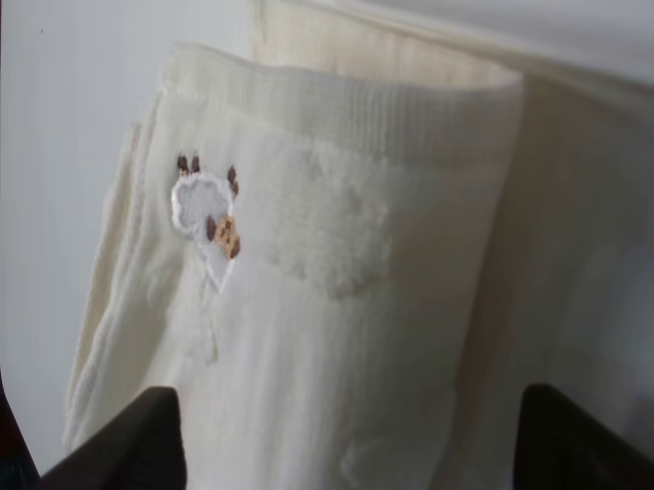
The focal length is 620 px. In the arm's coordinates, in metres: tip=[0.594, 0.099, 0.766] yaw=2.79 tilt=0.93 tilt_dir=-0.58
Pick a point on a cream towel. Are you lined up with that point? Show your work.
Cream towel: pixel (337, 307)
Where the gripper would land, going straight down: (342, 401)
Gap right in the picture ≈ 0.000 m
Gap up in the picture ≈ 0.019 m
Picture right, in the arm's axes = (cos(yaw), sin(yaw)) = (cos(2.79), sin(2.79)) = (-0.939, 0.344)
Picture up, in the arm's axes = (-sin(yaw), cos(yaw)) = (-0.344, -0.939)
Move = gap right * picture right + gap up * picture up = 0.000 * (-0.939, 0.344) + 0.019 * (-0.344, -0.939) = (-0.007, -0.018) m
New position = tip + move = (0.594, 0.099) + (-0.007, -0.018) = (0.587, 0.081) m
Length of the move = sqrt((-0.007)^2 + (-0.018)^2) = 0.019 m
Lined up (within 0.02 m)? 0.019 < 0.02, so yes
